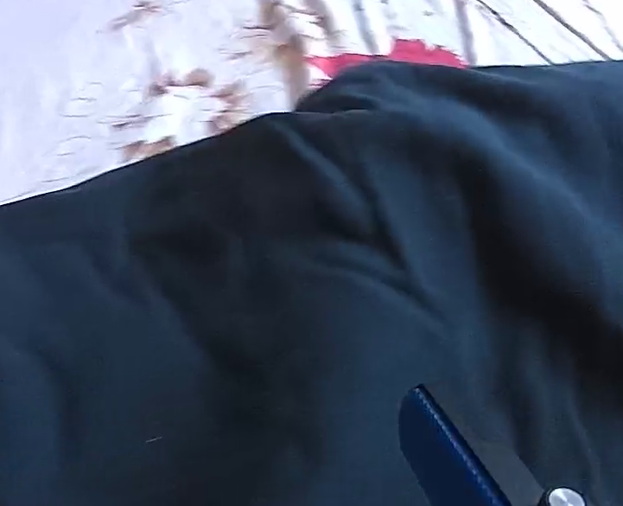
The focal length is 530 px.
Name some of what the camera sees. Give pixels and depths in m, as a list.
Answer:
- bed (102, 12): 0.343 m

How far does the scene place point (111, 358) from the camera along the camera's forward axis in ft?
0.559

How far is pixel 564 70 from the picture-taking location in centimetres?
24.1

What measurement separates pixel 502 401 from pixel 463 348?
0.078ft

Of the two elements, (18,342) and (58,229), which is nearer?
(18,342)

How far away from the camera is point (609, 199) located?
8.24 inches

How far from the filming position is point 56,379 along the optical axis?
16.1cm

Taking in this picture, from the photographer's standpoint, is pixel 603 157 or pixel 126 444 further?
pixel 603 157

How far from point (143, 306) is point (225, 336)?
0.114 ft

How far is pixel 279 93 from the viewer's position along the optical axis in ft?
0.906

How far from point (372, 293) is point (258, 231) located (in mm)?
47

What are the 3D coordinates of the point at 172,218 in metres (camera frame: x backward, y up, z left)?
(-0.203, 0.014, 0.054)

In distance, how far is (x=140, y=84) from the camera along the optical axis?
28.8 centimetres

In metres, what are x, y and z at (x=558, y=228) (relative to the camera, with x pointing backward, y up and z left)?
(-0.190, 0.009, -0.097)

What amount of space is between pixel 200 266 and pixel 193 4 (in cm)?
23.5

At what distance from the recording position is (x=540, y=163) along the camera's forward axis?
0.207 metres

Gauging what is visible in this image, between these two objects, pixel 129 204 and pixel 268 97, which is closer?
pixel 129 204

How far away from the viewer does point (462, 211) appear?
192mm
